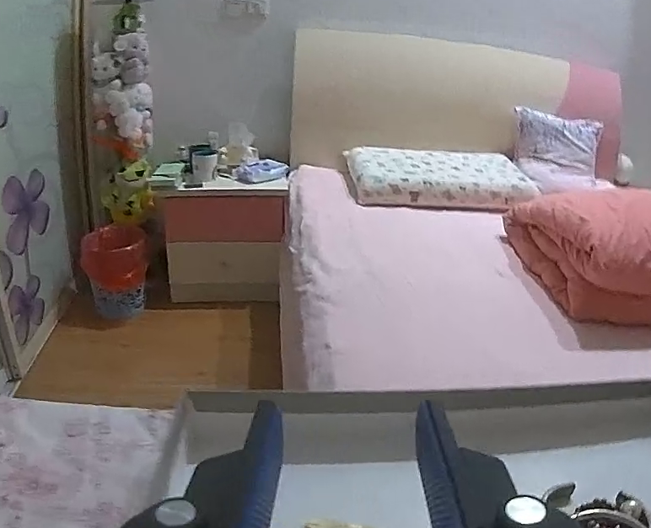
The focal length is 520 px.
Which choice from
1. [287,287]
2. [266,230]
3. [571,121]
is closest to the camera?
[287,287]

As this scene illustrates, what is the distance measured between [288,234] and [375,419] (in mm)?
1372

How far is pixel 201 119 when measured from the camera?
78.03 inches

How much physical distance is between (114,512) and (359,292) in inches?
36.70

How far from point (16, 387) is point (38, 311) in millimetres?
318

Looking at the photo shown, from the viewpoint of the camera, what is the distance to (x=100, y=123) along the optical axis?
69.87 inches

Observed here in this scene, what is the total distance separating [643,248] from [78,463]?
1.119m

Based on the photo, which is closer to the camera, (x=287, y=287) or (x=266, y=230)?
(x=287, y=287)

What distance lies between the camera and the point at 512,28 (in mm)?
1923

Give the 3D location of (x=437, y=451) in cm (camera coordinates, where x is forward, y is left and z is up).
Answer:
(9.9, -2.3, -3.8)

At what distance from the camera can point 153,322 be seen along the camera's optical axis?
177.1 cm

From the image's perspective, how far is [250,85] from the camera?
1.952 m

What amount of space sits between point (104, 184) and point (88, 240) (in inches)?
10.96

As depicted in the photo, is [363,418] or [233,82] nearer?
[363,418]

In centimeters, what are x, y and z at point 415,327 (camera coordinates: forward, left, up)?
(101.8, -17.8, -12.5)

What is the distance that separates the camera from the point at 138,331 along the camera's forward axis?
171.7cm

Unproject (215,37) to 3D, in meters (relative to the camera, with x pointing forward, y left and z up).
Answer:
(1.866, 0.436, 0.889)

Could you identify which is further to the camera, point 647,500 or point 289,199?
point 289,199

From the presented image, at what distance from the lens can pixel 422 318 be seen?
41.31 inches

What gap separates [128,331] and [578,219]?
1.453 m

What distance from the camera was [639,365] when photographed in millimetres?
908

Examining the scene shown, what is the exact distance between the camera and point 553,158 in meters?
1.944

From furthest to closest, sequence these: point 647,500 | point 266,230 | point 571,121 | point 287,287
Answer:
point 571,121 → point 266,230 → point 287,287 → point 647,500
